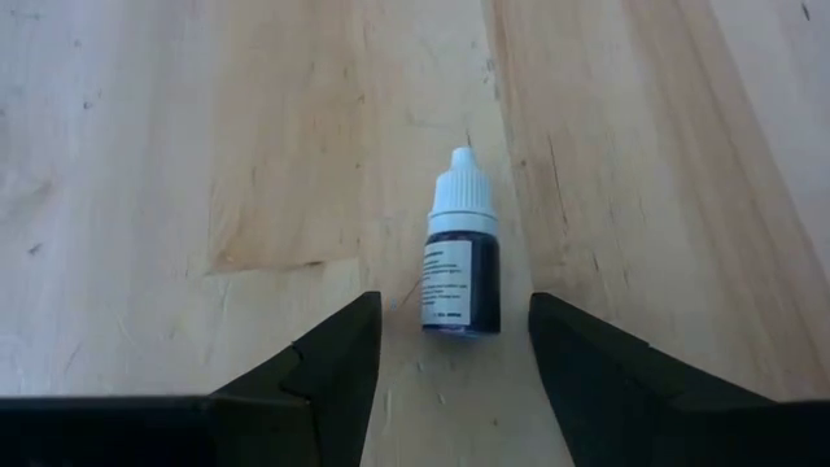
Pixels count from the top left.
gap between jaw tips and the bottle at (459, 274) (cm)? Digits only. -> 2.3
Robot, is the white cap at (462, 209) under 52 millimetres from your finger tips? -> Yes
